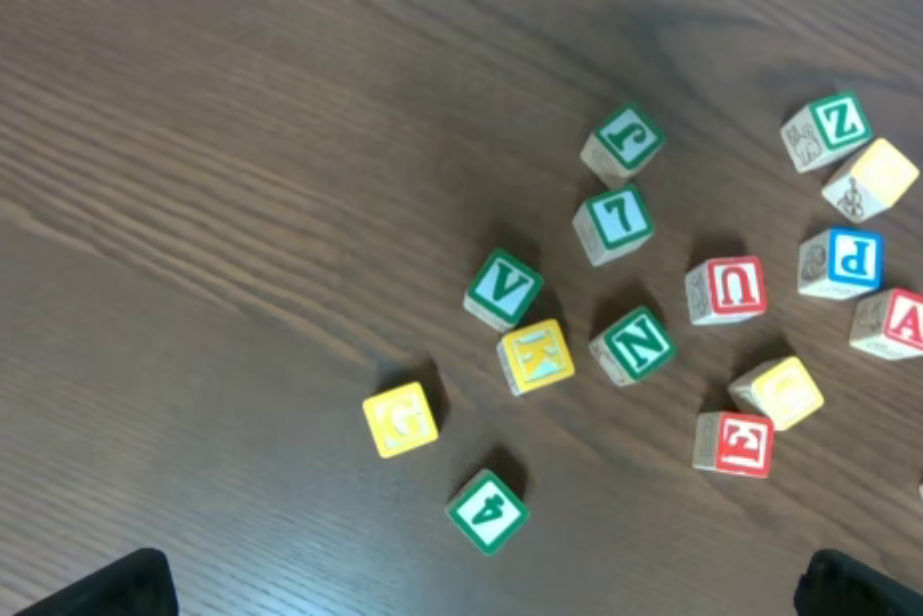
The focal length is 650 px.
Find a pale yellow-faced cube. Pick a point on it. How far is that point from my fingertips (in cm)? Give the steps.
Where the fingertips would meet: at (474, 588), depth ≈ 9.5 cm
Pale yellow-faced cube: at (776, 389), depth ≈ 33.5 cm
Ahead = object depth - fingertip depth = 33.5 - 9.5 = 24.0 cm
Right of the fingertips ≈ 15.4 cm
Down from the fingertips ≈ -1.8 cm
Straight-line distance = √(ahead² + right² + down²) = √(24.0² + 15.4² + (-1.8)²) = 28.6 cm
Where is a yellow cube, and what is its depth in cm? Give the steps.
Position in the image: (399, 415)
Edges: (389, 392), (411, 450)
Size in the image = √((411 - 389)² + (450 - 392)²) = 62 px
True size ≈ 3.0 cm
Depth = focal length · true size / size in the image = 650 · 3.0 / 62 = 31.5 cm
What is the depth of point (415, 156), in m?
0.367
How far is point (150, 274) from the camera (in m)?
0.348
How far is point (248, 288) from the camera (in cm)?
35.0
